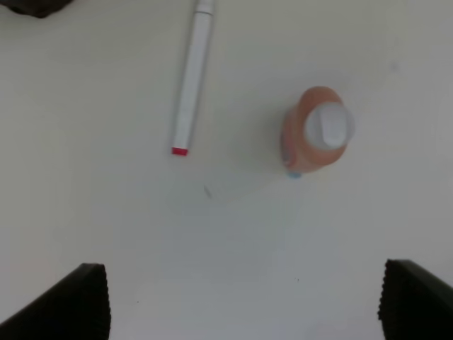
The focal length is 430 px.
Prompt: How far up or down in the gripper frame must the TCP shift to be aligned with the bottle?
Response: 0.003 m up

Prompt: tcp to the bottle along the approach axis, how far
[A] 0.135 m [B] 0.063 m [C] 0.030 m
Response: A

Prompt: fingers -> the marker: lateral, vertical, depth?
[A] 0.033 m right, 0.002 m up, 0.245 m forward [B] 0.033 m left, 0.002 m up, 0.245 m forward
Response: B

